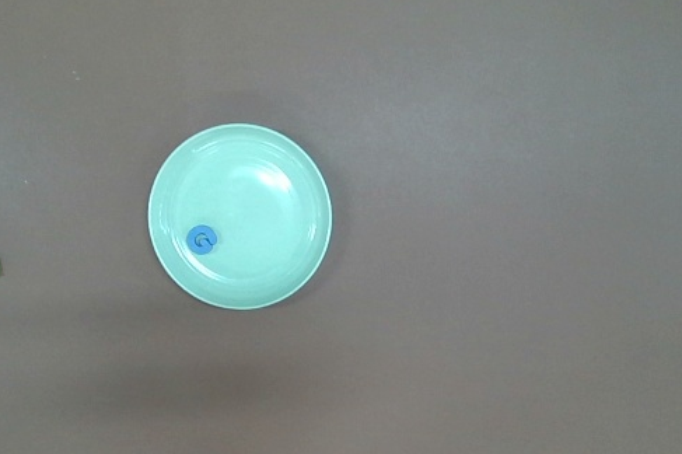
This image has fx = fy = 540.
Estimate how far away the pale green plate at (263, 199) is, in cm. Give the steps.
Actual size ~ 19.9 cm
Edges: (198, 134), (282, 301)
Size in the image = sqrt((282 - 198)**2 + (301 - 134)**2) = 187 px
Distance from the camera = focal length * actual size / size in the image = 540 * 19.9 / 187 = 57.5 cm
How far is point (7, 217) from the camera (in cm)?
61.2
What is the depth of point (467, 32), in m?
0.569
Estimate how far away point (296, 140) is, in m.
0.592
